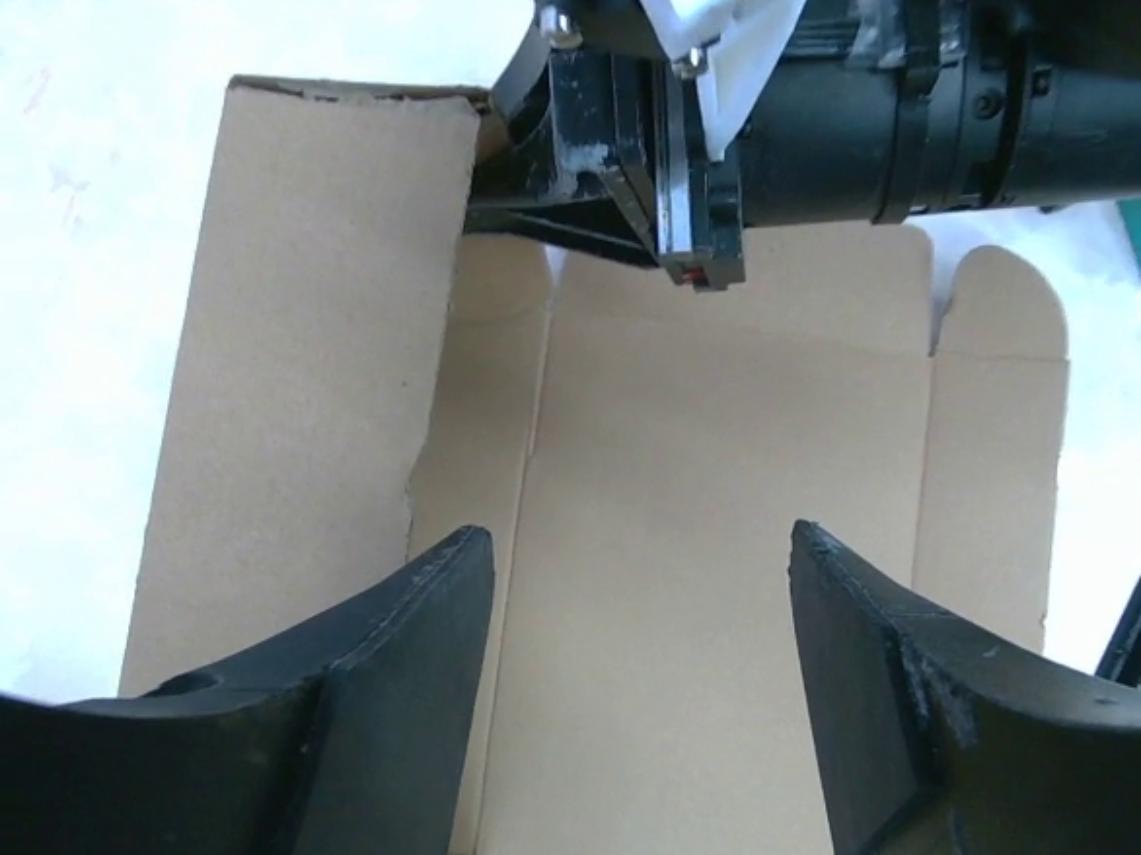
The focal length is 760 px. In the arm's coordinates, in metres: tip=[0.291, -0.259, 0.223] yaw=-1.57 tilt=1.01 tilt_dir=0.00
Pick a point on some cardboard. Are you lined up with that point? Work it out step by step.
Cardboard: pixel (637, 431)
Going straight down, the gripper lands at: (644, 549)
Error right in the image ≈ -0.003 m
Error up in the image ≈ 0.055 m
Image right, in the arm's axes = (cos(yaw), sin(yaw)) = (cos(-1.57), sin(-1.57)) = (0.001, -1.000)
Image up, in the arm's axes = (-sin(yaw), cos(yaw)) = (1.000, 0.001)
Move = error right × image right + error up × image up = -0.003 × (0.001, -1.000) + 0.055 × (1.000, 0.001) = (0.055, 0.003) m
Target = tip + move = (0.291, -0.259) + (0.055, 0.003) = (0.346, -0.256) m
Distance to move = √(0.055² + 0.003²) = 0.055 m
Lined up (within 0.02 m)? 0.055 ≥ 0.02, so no
